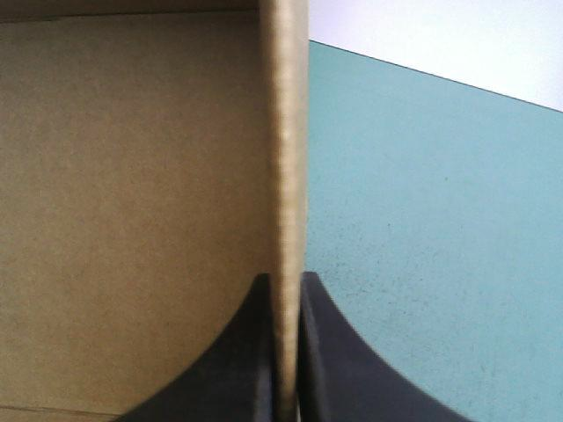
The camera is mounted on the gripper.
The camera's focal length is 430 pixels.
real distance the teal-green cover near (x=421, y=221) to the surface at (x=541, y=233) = 12.3 centimetres
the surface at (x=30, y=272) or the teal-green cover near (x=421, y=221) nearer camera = the surface at (x=30, y=272)
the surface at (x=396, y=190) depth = 47.4 centimetres
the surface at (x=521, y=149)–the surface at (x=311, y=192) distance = 24.9 centimetres
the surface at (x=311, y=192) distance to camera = 47.0 centimetres
